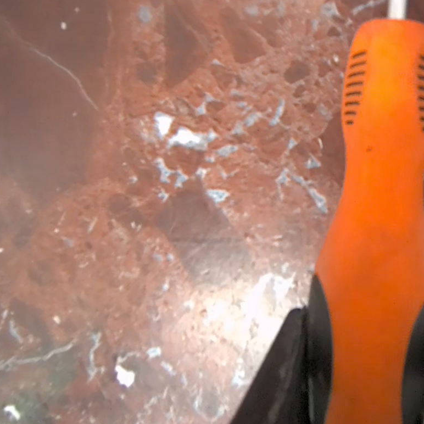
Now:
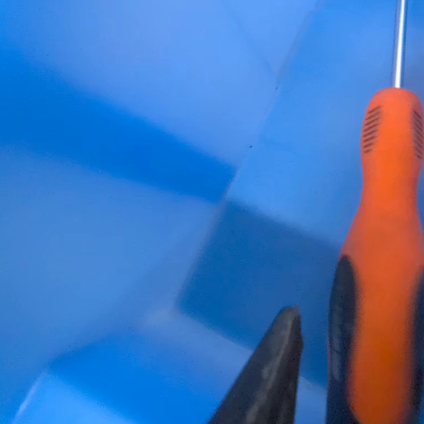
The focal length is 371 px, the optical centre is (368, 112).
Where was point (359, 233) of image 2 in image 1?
moved
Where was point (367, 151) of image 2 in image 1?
moved
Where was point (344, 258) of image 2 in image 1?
moved
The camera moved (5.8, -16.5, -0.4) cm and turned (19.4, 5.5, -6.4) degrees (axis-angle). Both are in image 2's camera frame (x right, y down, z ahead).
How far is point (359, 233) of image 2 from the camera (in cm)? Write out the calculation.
Match in image 1: it moved, so can't triangulate
Depth ≈ 10.3 cm
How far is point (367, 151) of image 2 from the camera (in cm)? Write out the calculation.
Match in image 1: it moved, so can't triangulate
Depth ≈ 11.8 cm
